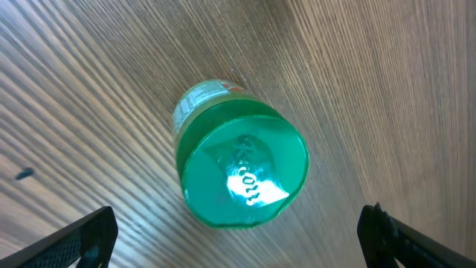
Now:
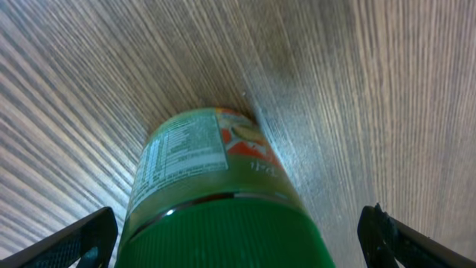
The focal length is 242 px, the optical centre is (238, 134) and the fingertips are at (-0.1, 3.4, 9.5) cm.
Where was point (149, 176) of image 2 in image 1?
[185, 110]
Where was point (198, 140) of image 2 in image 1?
[210, 89]
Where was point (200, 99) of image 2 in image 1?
[205, 76]
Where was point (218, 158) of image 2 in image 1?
[224, 91]
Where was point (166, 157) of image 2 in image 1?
[194, 99]
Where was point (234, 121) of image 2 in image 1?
[229, 83]
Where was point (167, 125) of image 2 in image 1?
[188, 92]
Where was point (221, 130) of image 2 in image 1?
[222, 84]
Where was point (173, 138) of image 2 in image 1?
[195, 93]
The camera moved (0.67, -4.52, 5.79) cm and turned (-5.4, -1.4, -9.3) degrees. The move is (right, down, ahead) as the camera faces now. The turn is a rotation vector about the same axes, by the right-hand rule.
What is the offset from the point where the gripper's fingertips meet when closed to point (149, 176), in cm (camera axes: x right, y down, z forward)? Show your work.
Same point in image 1: (185, 110)
Lens distortion: small
Without the rotation = (185, 110) rotated by (5.4, 1.4, 9.3) degrees = (197, 79)
Disparity in y = 79 − 176 = -97 px
Pixels from centre = 79 − 134 = -55 px
Depth = (focal length × move down − pixels from centre × move ahead) / disparity = (242 × (-4.52) − (-55) × 5.79) / (-97) = (-1093.84 − (-318.45)) / (-97) = -775.39 / (-97) = 8.0 cm
Right of the camera = (x − centre x) × depth / focal length = (149 − 238) × 8.0 / 242 = -2.9 cm
Down from the camera = (y − centre y) × depth / focal length = (176 − 134) × 8.0 / 242 = 1.4 cm
From the fingertips = (right, down, depth) − fingertips = (-2.9, 1.4, 8.0) − (-0.1, 3.4, 9.5) = (-2.8, -2.0, -1.5) cm
Between the fingers? no
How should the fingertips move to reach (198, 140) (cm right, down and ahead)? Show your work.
Same point in image 1: (210, 89)
Lens distortion: small
Without the rotation = (210, 89) rotated by (5.4, 1.4, 9.3) degrees = (225, 62)
Disparity in y = 62 − 140 = -78 px
Pixels from centre = 62 − 134 = -72 px
Depth = (focal length × move down − pixels from centre × move ahead) / disparity = (242 × (-4.52) − (-72) × 5.79) / (-78) = (-1093.84 − (-416.88)) / (-78) = -676.96 / (-78) = 8.7 cm
Right of the camera = (x − centre x) × depth / focal length = (198 − 238) × 8.7 / 242 = -1.4 cm
Down from the camera = (y − centre y) × depth / focal length = (140 − 134) × 8.7 / 242 = 0.2 cm
From the fingertips = (right, down, depth) − fingertips = (-1.4, 0.2, 8.7) − (-0.1, 3.4, 9.5) = (-1.3, -3.2, -0.8) cm
Between the fingers? no
